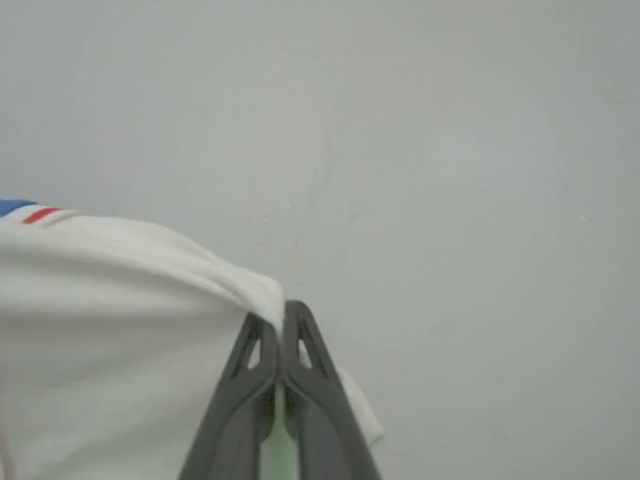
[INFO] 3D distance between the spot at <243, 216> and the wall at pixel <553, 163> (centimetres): 27.2
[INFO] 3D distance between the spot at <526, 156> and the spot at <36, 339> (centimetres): 38.7
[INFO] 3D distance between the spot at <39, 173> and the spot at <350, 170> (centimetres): 27.4
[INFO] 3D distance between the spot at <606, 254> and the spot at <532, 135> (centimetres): 12.1
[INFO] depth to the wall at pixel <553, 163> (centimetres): 38.5
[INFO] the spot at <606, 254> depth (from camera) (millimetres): 387
